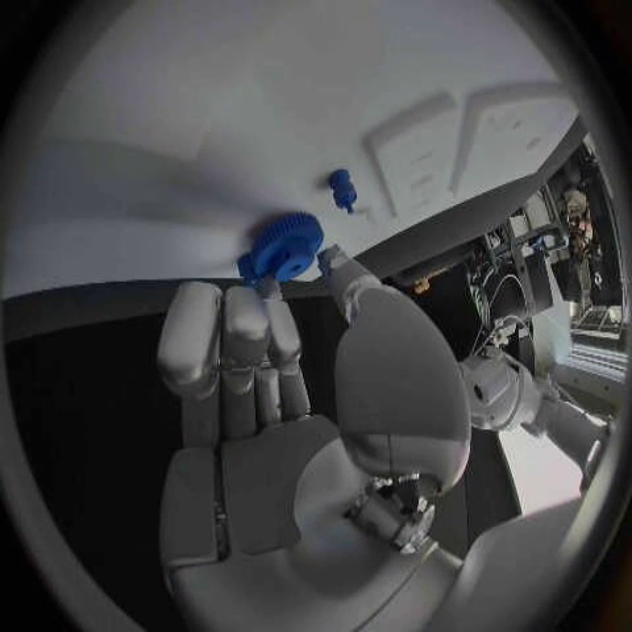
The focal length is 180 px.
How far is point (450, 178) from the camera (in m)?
0.105
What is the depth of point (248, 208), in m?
0.096
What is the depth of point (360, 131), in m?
0.066
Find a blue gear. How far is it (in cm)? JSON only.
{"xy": [281, 245], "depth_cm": 12.3}
